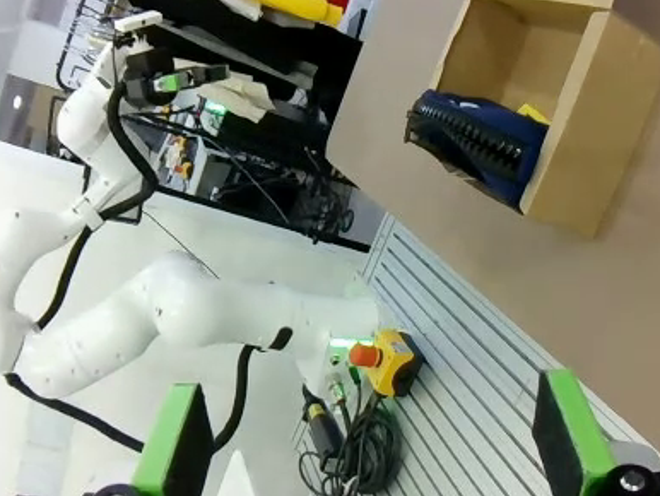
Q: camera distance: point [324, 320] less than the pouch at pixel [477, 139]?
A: nope
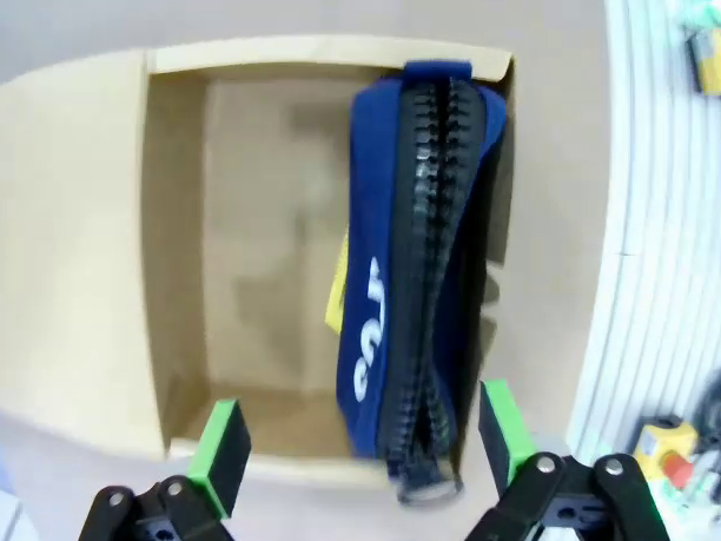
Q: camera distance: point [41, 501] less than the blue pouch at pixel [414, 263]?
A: nope
